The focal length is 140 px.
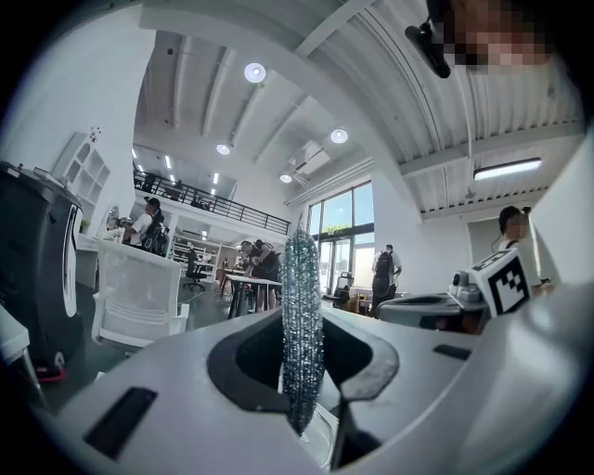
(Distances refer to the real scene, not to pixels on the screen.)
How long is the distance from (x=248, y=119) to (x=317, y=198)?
4.00m

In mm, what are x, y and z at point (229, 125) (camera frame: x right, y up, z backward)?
(-2500, 4021, -3902)

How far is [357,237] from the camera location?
4327 millimetres

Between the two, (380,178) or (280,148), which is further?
(280,148)

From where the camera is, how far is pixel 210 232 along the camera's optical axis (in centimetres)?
507.4

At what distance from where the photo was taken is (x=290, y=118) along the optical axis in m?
3.45

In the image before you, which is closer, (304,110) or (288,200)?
(304,110)

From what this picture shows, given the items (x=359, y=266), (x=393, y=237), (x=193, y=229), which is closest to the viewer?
(x=393, y=237)

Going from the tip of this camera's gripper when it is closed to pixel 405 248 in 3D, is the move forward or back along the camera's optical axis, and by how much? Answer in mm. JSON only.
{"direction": "forward", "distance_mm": 2808}

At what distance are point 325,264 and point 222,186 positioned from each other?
521.8 centimetres

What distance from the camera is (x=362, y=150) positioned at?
3821mm

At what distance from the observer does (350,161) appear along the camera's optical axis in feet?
13.60

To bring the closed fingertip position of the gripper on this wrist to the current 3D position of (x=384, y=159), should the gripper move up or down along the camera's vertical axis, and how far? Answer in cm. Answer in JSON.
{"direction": "up", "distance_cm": 100.6}

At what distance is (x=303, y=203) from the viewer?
6.51 metres

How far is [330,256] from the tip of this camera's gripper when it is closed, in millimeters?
5005

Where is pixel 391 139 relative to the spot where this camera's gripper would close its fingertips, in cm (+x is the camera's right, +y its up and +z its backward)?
(114.1, 128.1, -123.5)

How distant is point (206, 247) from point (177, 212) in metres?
1.62

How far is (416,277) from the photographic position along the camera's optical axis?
2574mm

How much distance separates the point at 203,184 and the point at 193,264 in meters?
3.32

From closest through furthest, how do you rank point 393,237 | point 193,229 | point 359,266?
1. point 393,237
2. point 359,266
3. point 193,229

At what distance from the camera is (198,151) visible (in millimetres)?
4158

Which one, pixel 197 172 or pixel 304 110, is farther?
pixel 197 172

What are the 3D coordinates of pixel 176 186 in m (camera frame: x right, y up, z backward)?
(-4.550, 1.878, -4.025)

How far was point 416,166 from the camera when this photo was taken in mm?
1477

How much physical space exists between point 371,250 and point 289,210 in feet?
15.14

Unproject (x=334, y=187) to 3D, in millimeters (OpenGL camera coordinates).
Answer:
(1291, 1821, -4876)

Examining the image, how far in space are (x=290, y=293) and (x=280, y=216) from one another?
6.93m
